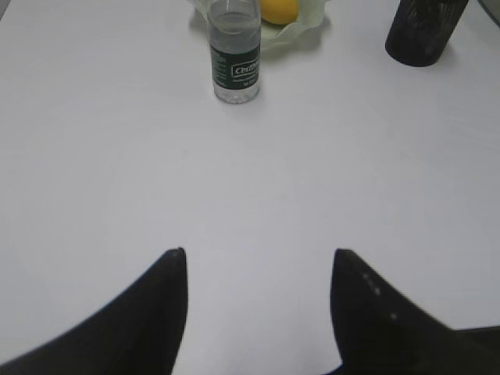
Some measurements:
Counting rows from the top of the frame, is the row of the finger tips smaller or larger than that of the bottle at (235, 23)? Larger
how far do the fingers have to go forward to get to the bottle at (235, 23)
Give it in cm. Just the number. 32.9
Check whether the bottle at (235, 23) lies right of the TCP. No
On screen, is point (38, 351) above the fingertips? No
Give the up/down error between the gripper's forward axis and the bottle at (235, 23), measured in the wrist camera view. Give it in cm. up 7.7
